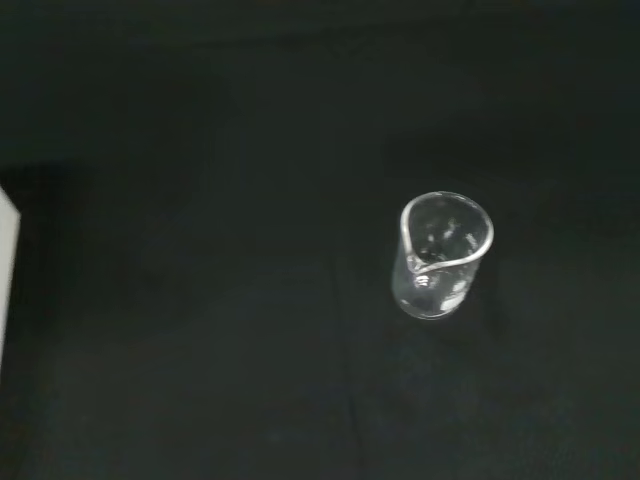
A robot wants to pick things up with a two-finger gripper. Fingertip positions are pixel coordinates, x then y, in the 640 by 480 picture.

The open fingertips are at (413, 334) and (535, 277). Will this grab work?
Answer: No

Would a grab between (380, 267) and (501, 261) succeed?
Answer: Yes

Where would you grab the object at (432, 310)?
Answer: [[381, 233], [499, 267]]

